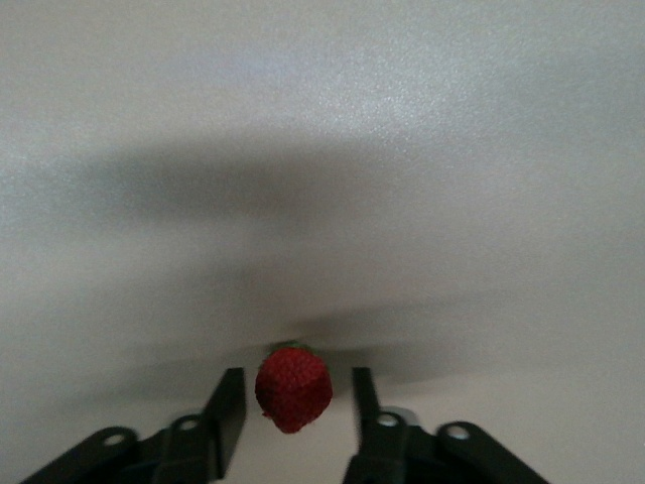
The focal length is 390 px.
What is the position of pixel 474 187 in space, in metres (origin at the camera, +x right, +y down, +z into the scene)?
(0.058, -0.022, 0.152)

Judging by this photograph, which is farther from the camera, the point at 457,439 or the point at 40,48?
the point at 40,48

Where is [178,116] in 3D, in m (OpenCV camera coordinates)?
(-0.054, -0.047, 0.142)

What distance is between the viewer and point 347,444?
18.0 centimetres

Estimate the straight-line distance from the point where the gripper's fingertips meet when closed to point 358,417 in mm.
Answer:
34

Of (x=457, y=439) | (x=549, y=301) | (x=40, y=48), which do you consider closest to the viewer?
(x=457, y=439)

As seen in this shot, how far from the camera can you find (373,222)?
0.154m

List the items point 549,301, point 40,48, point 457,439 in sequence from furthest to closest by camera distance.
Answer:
point 549,301 > point 40,48 > point 457,439

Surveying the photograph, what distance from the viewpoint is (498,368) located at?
0.172m

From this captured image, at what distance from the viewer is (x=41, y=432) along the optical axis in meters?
0.175

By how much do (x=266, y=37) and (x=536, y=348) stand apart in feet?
0.550

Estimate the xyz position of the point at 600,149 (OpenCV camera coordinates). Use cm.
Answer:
(10.6, -3.6, 14.9)

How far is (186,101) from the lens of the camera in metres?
0.141

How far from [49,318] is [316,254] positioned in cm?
11.5

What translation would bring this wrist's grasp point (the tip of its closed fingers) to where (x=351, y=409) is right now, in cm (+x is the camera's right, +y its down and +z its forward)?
(2.3, 1.5, 1.1)

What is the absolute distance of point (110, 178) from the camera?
14.7cm

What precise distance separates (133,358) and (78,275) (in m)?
0.042

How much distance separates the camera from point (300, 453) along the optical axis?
0.181m

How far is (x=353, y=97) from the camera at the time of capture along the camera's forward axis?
0.466ft

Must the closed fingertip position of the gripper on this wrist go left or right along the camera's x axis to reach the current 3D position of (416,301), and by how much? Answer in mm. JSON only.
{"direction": "right", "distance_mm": 49}

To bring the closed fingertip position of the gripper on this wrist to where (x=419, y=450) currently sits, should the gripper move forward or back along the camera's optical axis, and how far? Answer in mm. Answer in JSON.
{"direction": "back", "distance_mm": 56}

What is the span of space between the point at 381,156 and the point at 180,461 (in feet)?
0.379

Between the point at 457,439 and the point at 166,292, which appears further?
the point at 166,292

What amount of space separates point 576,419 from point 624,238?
87mm

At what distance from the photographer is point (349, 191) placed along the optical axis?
15.1cm

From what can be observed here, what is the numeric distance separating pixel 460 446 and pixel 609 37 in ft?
0.487

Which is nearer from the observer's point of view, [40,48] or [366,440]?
[366,440]
